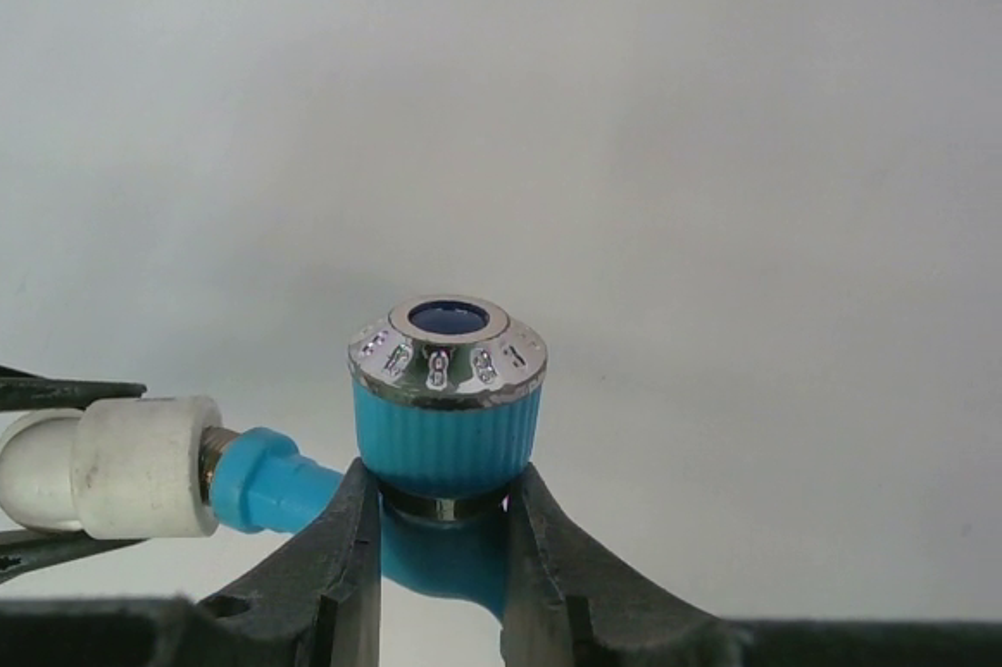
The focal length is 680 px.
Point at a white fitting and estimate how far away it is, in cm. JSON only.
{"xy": [111, 469], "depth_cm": 16.3}
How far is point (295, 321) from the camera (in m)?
0.44
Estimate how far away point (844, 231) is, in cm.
42.7
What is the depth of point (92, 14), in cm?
56.6
